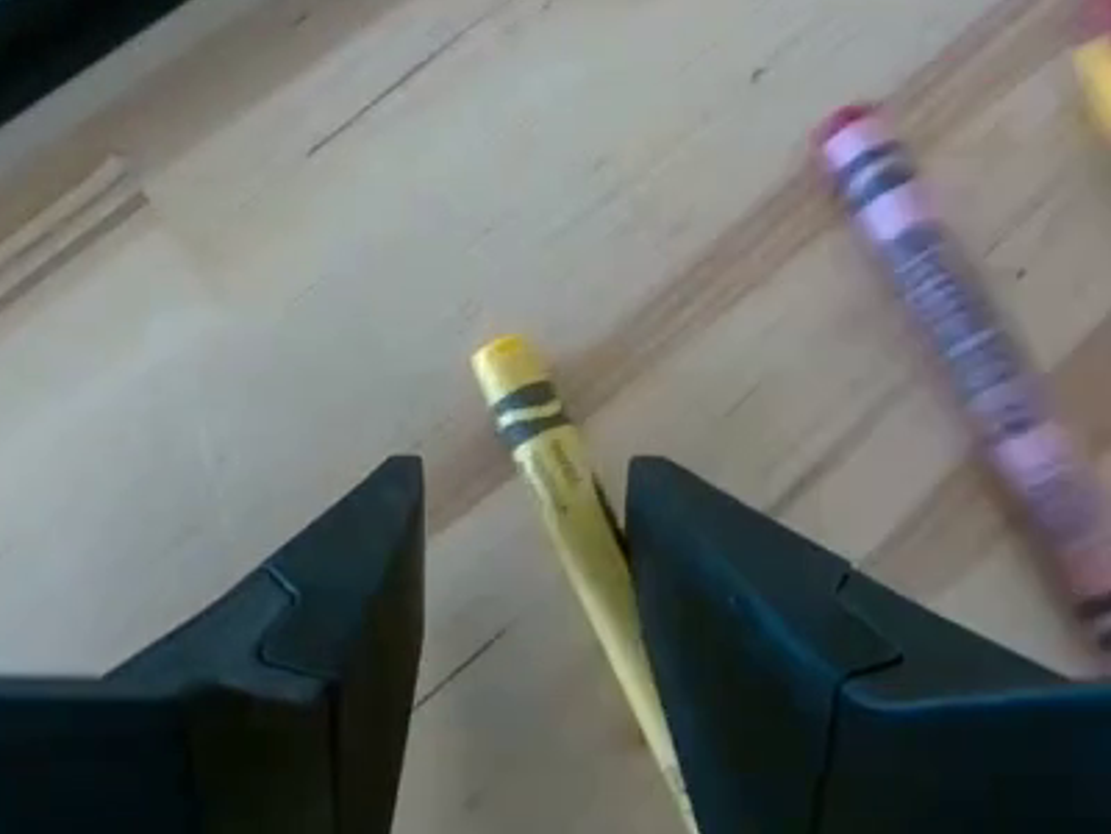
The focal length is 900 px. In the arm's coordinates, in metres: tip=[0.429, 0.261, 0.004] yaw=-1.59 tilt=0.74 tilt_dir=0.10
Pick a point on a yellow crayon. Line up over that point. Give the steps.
Yellow crayon: at (548, 476)
Going straight down, the gripper lands at: (540, 514)
Gap right in the image ≈ 0.001 m
Gap up in the image ≈ 0.005 m
Image right, in the arm's axes = (cos(yaw), sin(yaw)) = (cos(-1.59), sin(-1.59)) = (-0.019, -1.000)
Image up, in the arm's axes = (-sin(yaw), cos(yaw)) = (1.000, -0.019)
Move = gap right × image right + gap up × image up = 0.001 × (-0.019, -1.000) + 0.005 × (1.000, -0.019) = (0.005, -0.001) m
Goal = tip + move = (0.429, 0.261) + (0.005, -0.001) = (0.434, 0.260) m
Length of the move = √(0.005² + (-0.001)²) = 0.005 m
Lined up before the move (within 0.02 m)? 0.005 < 0.02, so yes
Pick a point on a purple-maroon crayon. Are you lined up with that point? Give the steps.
Purple-maroon crayon: at (965, 354)
Going straight down, the gripper lands at: (540, 514)
Gap right in the image ≈ 0.056 m
Gap up in the image ≈ 0.019 m
Image right, in the arm's axes = (cos(yaw), sin(yaw)) = (cos(-1.59), sin(-1.59)) = (-0.019, -1.000)
Image up, in the arm's axes = (-sin(yaw), cos(yaw)) = (1.000, -0.019)
Move = gap right × image right + gap up × image up = 0.056 × (-0.019, -1.000) + 0.019 × (1.000, -0.019) = (0.018, -0.056) m
Goal = tip + move = (0.429, 0.261) + (0.018, -0.056) = (0.447, 0.205) m
Length of the move = √(0.018² + (-0.056)²) = 0.059 m
Lined up (within 0.02 m)? 0.059 ≥ 0.02, so no
